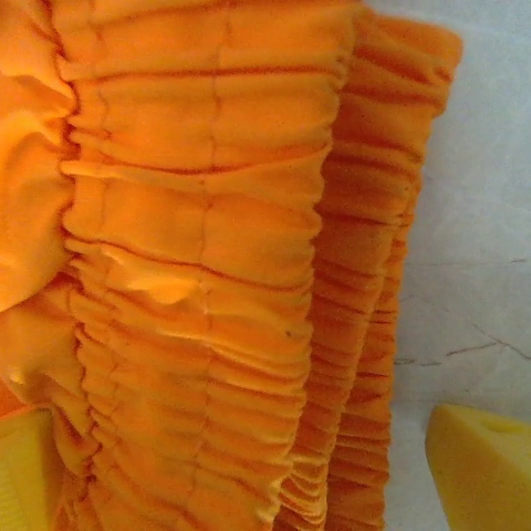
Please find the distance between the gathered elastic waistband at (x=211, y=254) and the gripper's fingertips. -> 46 mm, roughly.
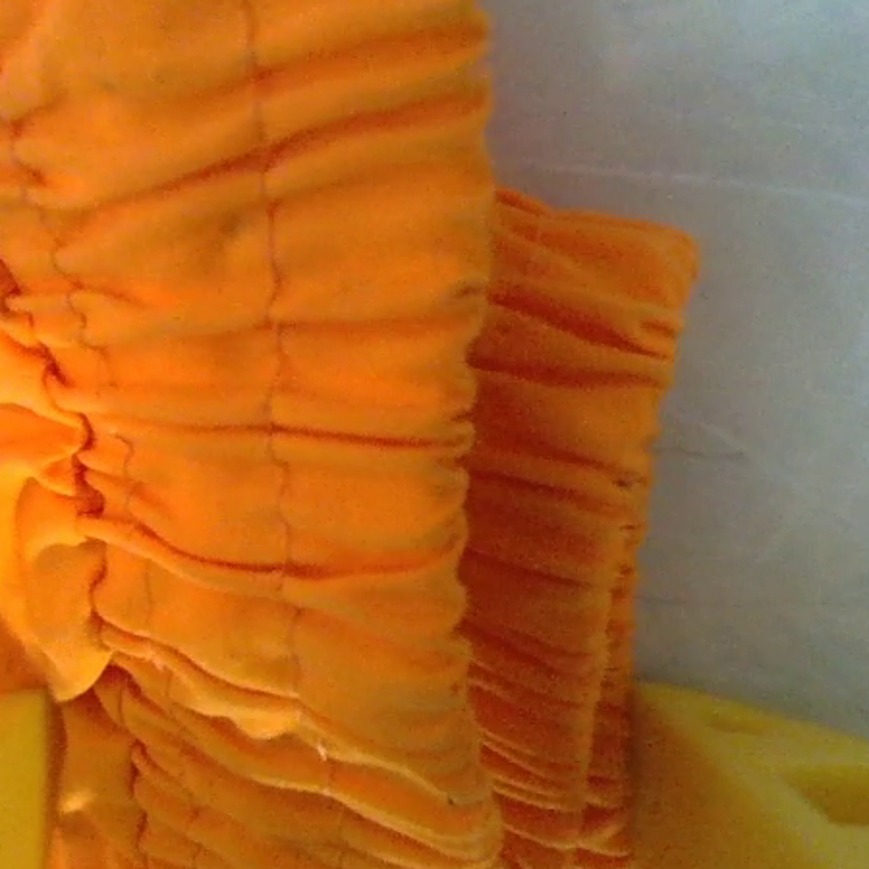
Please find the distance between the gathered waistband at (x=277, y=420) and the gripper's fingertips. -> 45 mm, roughly.
